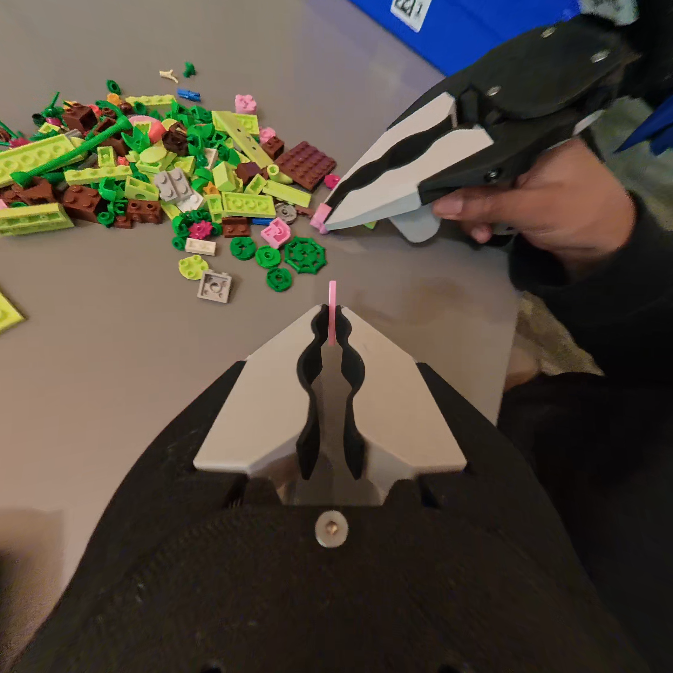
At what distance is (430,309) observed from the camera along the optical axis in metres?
0.208

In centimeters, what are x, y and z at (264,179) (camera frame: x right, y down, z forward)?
(-5.0, -10.8, 19.5)

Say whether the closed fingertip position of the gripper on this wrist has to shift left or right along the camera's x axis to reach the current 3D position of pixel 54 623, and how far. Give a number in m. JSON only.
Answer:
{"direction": "left", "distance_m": 0.043}

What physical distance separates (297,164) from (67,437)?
0.212 m

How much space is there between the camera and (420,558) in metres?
0.047

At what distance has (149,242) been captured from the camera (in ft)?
0.556

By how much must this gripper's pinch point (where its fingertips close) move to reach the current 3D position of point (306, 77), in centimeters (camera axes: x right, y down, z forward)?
(-2.8, -22.7, 11.0)

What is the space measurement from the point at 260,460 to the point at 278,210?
180 millimetres

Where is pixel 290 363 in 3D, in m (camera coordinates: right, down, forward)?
(-0.015, 0.009, 0.095)

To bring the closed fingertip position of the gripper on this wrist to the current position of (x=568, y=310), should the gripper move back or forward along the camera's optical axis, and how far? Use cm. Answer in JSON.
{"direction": "forward", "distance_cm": 8.4}

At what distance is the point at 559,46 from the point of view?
142 millimetres

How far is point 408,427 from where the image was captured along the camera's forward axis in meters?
0.073

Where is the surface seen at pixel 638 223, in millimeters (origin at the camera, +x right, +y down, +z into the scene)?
(195, -73, 182)

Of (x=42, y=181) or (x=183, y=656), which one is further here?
(x=42, y=181)

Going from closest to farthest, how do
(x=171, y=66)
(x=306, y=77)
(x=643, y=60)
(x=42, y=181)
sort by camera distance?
(x=643, y=60), (x=42, y=181), (x=171, y=66), (x=306, y=77)

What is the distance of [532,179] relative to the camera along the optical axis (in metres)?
0.168

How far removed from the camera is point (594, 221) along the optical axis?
7.00 inches

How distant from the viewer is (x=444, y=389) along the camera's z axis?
86 millimetres

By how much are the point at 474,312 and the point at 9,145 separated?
311 millimetres

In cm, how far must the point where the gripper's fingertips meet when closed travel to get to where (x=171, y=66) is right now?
24.7

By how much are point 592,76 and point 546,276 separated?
137mm

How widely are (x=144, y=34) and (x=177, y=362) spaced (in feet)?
0.904

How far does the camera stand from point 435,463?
6.5 cm

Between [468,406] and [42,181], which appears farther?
[42,181]

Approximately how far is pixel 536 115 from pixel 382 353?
0.140m

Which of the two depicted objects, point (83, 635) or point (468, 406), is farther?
point (468, 406)

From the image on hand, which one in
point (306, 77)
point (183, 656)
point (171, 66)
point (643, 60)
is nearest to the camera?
point (183, 656)
